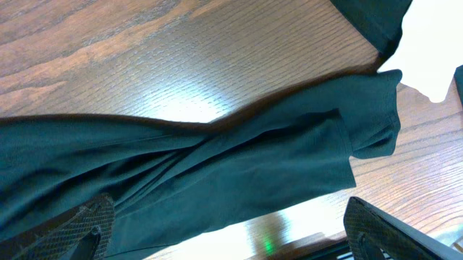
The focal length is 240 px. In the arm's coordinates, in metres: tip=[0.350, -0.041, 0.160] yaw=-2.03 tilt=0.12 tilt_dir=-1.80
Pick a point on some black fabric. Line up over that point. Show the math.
Black fabric: pixel (192, 180)
Going straight down, the gripper lands at: (212, 98)
Gap right in the image ≈ -0.027 m
Gap up in the image ≈ -0.095 m
Image right, in the arm's axes = (cos(yaw), sin(yaw)) = (cos(-2.03), sin(-2.03)) = (-0.443, -0.896)
Image up, in the arm's axes = (-sin(yaw), cos(yaw)) = (0.896, -0.443)
Move = gap right × image right + gap up × image up = -0.027 × (-0.443, -0.896) + (-0.095) × (0.896, -0.443) = (-0.073, 0.066) m
New position = tip + move = (0.350, -0.041) + (-0.073, 0.066) = (0.277, 0.025) m
Distance to move = √((-0.073)² + 0.066²) = 0.098 m
Lined up already (within 0.02 m)? 0.098 ≥ 0.02, so no
